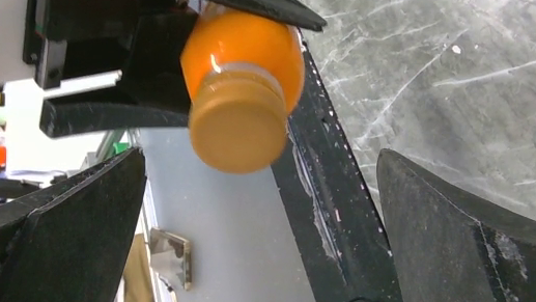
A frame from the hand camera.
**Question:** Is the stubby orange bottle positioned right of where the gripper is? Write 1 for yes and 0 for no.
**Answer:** 0

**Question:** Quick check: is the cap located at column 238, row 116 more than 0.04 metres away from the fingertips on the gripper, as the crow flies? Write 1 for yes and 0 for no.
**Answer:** 0

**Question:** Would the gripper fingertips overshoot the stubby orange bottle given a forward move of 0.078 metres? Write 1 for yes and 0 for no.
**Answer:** 1

